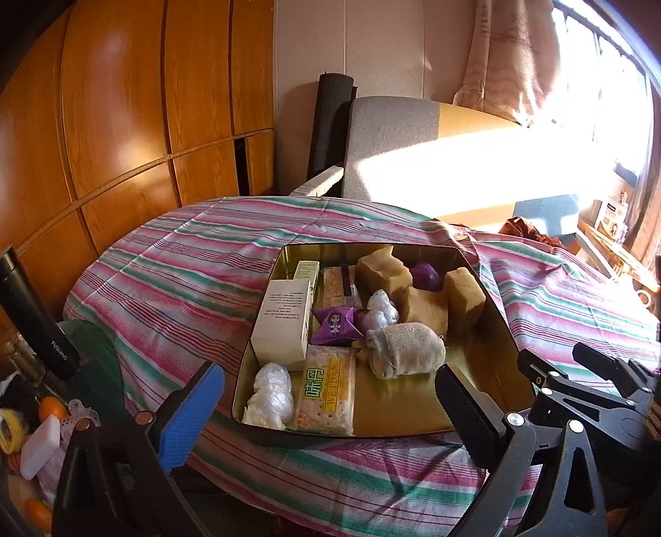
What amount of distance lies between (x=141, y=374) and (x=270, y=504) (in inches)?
8.45

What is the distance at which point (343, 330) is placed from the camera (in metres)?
0.265

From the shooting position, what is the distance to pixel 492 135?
2.413 feet

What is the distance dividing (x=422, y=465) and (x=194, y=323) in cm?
32.4

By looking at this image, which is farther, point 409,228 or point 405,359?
point 409,228

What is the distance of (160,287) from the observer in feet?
1.231

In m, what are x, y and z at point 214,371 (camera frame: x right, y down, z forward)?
(-0.049, 0.036, 0.097)

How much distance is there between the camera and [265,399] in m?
0.195

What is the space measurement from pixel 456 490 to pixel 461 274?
258 mm

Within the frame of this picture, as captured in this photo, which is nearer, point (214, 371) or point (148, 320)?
point (214, 371)

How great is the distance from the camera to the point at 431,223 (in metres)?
0.527

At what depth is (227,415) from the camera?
0.715 feet

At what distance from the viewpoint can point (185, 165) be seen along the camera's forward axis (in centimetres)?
76.3

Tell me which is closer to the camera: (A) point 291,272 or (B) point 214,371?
(B) point 214,371

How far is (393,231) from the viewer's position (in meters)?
0.514

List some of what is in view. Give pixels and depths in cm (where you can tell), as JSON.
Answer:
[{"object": "cracker pack", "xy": [328, 390], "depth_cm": 21.8}, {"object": "clear plastic wad", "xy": [382, 307]}, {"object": "gold tin", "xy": [502, 326], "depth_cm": 24.3}, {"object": "brown sponge blocks", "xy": [425, 306], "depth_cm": 29.3}, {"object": "dark flask", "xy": [36, 322]}, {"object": "purple packet", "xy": [334, 326], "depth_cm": 26.6}]

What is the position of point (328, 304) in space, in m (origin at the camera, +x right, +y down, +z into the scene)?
(-0.001, 0.019, 0.317)

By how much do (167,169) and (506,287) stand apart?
102.7 cm
